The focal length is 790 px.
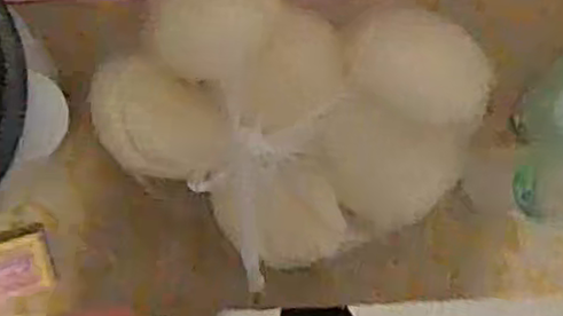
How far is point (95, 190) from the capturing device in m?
0.703

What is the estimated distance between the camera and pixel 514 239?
758mm

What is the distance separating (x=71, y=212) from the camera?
704 mm

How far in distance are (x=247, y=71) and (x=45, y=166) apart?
0.206 meters

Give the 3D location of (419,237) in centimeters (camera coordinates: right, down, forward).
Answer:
(11.9, 7.0, 72.7)

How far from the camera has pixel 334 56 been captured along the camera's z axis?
67.5 cm

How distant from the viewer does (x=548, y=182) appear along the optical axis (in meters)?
0.746

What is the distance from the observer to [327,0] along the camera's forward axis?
68.8 cm

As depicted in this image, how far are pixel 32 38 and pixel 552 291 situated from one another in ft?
1.738

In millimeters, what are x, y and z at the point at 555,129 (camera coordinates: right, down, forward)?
(234, -26, 724)

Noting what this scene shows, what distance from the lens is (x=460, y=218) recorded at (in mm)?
739

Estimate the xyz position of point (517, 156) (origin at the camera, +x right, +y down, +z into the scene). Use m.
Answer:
(0.206, -0.003, 0.735)

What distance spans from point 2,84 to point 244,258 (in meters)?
0.251

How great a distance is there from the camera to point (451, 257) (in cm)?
74.4

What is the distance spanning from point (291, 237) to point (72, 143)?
0.699 ft

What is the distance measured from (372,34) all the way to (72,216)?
1.020ft

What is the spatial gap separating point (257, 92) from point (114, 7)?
16.2 centimetres

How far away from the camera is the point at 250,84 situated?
0.652 meters
